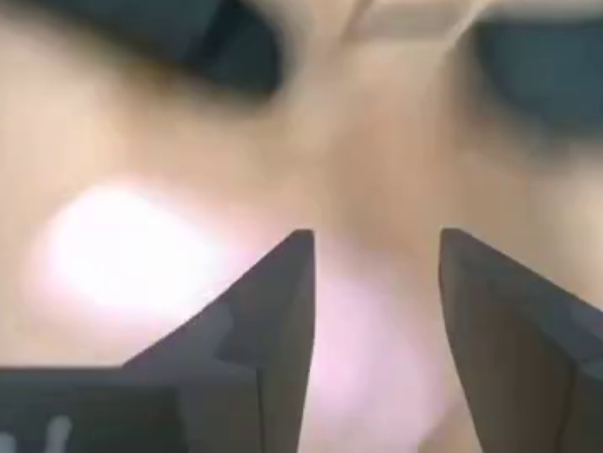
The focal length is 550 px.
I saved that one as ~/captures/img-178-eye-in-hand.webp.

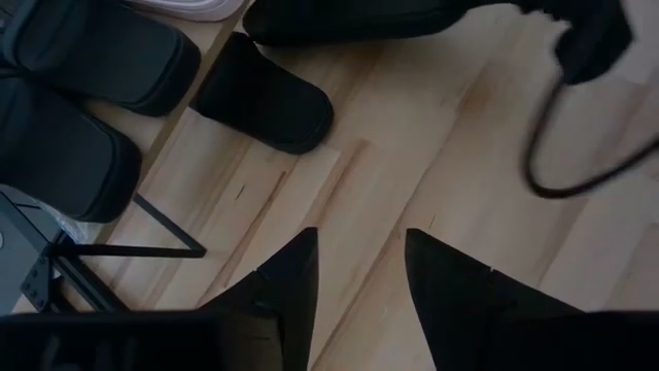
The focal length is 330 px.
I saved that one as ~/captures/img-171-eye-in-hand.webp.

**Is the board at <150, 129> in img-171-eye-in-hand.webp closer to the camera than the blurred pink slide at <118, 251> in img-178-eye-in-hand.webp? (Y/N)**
Y

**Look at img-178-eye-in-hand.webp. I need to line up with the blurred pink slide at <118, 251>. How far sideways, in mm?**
left by 146

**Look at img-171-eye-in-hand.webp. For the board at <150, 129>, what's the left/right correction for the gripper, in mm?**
left by 156

